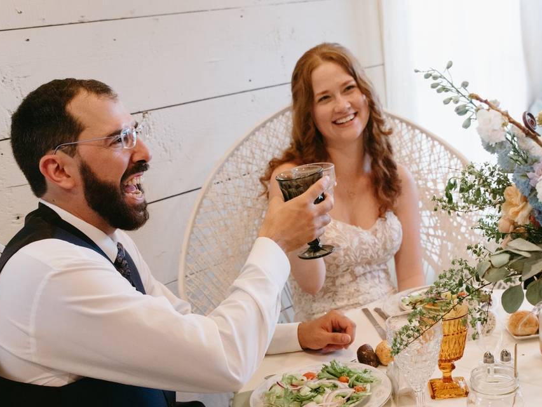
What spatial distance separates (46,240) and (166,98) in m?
1.16

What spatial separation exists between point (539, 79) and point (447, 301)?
2.42 m

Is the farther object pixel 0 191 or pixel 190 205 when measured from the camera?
pixel 190 205

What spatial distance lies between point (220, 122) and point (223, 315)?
1.36m

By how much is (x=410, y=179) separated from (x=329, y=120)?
0.39 metres

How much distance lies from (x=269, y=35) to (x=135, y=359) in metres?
1.79

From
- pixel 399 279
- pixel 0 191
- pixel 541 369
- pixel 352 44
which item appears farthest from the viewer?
pixel 352 44

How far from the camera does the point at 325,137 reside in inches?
98.7

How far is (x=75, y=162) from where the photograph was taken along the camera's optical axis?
5.00 feet

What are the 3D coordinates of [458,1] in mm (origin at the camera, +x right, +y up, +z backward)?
(872, 938, -3088)

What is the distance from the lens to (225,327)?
1335 mm

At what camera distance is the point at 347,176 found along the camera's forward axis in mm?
2520

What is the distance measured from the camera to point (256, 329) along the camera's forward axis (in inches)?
54.2

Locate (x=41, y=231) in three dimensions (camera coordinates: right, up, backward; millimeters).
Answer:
(-483, -58, -1403)

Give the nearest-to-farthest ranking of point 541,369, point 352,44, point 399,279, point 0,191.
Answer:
point 541,369 < point 0,191 < point 399,279 < point 352,44

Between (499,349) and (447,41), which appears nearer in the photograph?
(499,349)

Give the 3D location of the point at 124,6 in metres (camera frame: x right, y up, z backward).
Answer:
(-0.51, 0.69, -2.32)

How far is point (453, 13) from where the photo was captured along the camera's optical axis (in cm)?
310

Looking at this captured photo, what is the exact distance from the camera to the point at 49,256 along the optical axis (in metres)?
1.31

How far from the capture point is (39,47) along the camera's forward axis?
83.9 inches

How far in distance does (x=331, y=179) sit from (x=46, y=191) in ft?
2.19

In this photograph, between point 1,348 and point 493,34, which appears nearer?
point 1,348

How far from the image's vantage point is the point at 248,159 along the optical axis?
2438 mm
